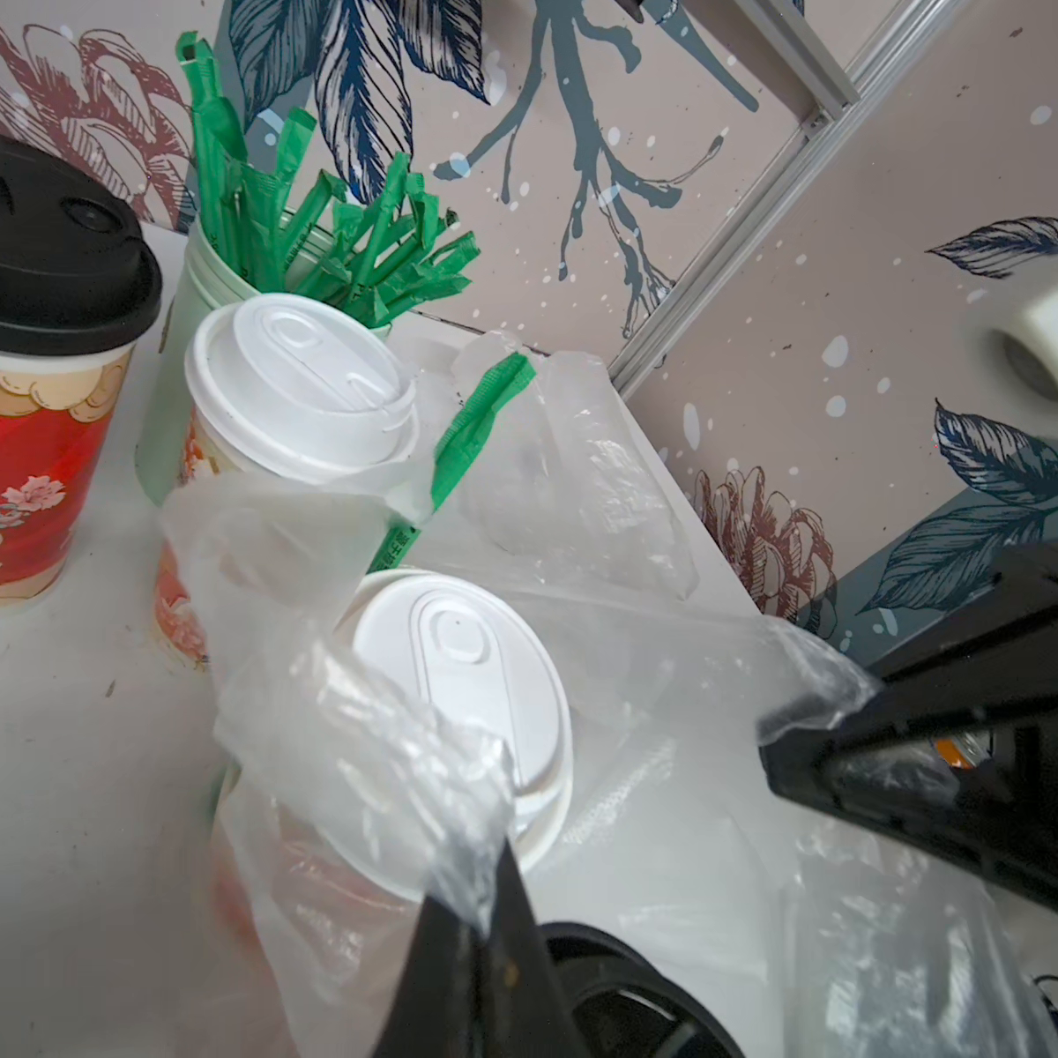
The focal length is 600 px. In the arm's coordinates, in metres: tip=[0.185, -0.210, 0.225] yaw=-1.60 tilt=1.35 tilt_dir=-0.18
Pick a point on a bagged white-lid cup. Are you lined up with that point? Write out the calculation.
Bagged white-lid cup: pixel (299, 383)
Going straight down, the gripper lands: below the image
Error right in the image ≈ -0.046 m
Error up in the image ≈ 0.146 m
Image right, in the arm's axes = (cos(yaw), sin(yaw)) = (cos(-1.60), sin(-1.60)) = (-0.029, -1.000)
Image up, in the arm's axes = (-sin(yaw), cos(yaw)) = (1.000, -0.029)
Move = error right × image right + error up × image up = -0.046 × (-0.029, -1.000) + 0.146 × (1.000, -0.029) = (0.147, 0.042) m
New position = tip + move = (0.185, -0.210) + (0.147, 0.042) = (0.332, -0.168) m
Length of the move = √(0.147² + 0.042²) = 0.153 m
Lined up (within 0.02 m)? 0.153 ≥ 0.02, so no
